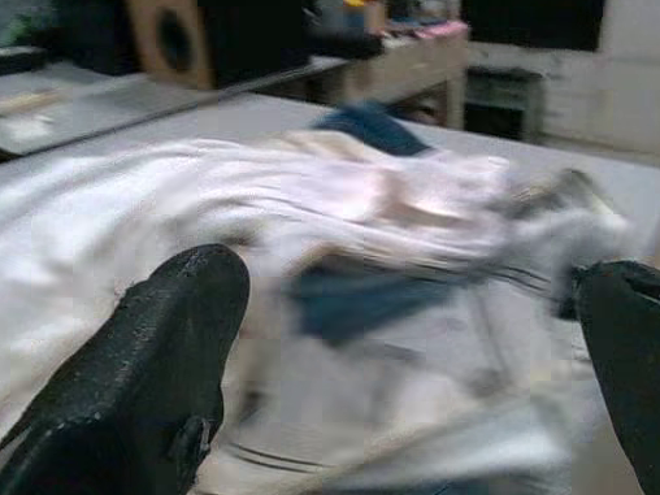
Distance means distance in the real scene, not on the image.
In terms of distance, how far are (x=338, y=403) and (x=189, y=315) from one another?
17.0 cm

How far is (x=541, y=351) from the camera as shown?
0.301m

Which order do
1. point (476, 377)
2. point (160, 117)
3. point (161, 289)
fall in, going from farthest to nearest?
point (160, 117) > point (476, 377) > point (161, 289)

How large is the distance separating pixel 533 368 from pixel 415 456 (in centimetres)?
12.8

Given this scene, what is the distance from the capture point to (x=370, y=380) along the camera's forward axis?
24.5cm

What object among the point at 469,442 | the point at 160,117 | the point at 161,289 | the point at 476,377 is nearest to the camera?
the point at 161,289

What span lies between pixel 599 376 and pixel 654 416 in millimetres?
17

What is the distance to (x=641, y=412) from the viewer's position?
77 mm

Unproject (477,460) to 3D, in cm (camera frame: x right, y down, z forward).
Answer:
(5.3, 7.6, 18.9)

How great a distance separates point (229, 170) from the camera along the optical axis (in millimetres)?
311

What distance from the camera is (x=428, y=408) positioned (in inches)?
8.54

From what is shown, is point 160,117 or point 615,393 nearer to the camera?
point 615,393

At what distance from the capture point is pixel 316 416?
9.13 inches

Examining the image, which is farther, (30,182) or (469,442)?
(30,182)

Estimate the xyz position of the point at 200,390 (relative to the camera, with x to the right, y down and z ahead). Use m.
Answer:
(-0.019, 0.021, 0.082)

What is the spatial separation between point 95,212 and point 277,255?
12.0 centimetres

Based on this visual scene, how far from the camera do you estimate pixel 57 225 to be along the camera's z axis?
28.7cm

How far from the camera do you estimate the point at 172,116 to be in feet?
2.840

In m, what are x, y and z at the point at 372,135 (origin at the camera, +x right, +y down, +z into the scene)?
(0.036, -0.096, 0.454)

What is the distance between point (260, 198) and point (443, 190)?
0.330 feet

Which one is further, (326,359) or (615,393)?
(326,359)

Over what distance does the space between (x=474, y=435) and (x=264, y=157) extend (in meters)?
0.223

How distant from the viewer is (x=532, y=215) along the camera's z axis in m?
0.340
